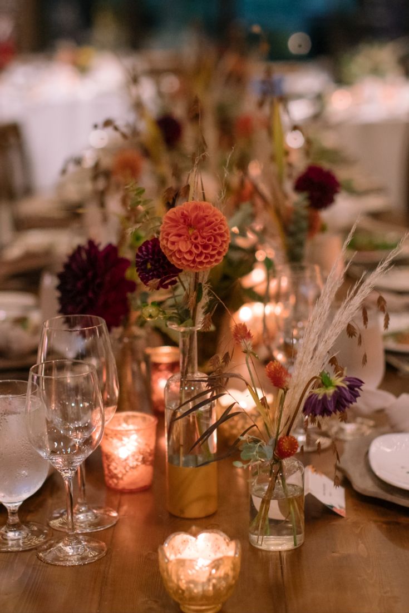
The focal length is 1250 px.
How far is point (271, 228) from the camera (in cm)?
172.8
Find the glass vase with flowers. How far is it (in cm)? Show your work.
Position in the image: (289, 404)
Endpoints: (249, 539), (353, 230)
Size in the image = sqrt((353 - 249)^2 + (539 - 230)^2) = 326 px
Physical size ≈ 29.6 cm
Depth = focal length * physical size / size in the image = 1250 * 29.6 / 326 = 113.5 cm
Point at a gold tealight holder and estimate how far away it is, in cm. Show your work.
Position in the image: (160, 372)
Endpoints: (154, 410), (164, 345)
Size in the image = sqrt((164 - 154)^2 + (410 - 345)^2) = 66 px
Physical size ≈ 7.9 cm
Depth = focal length * physical size / size in the image = 1250 * 7.9 / 66 = 149.6 cm
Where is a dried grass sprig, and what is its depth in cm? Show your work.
Position in the image: (329, 328)
Endpoints: (283, 422), (407, 235)
Size in the image = sqrt((407 - 283)^2 + (422 - 235)^2) = 224 px
Physical size ≈ 20.2 cm
Depth = focal length * physical size / size in the image = 1250 * 20.2 / 224 = 112.7 cm
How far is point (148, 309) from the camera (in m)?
1.185
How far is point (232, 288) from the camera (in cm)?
143.8
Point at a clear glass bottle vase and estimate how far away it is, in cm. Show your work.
Position in the image: (187, 435)
Endpoints: (185, 328), (192, 518)
Size in the image = sqrt((192 - 185)^2 + (518 - 328)^2) = 190 px
Physical size ≈ 18.5 cm
Depth = focal length * physical size / size in the image = 1250 * 18.5 / 190 = 121.7 cm
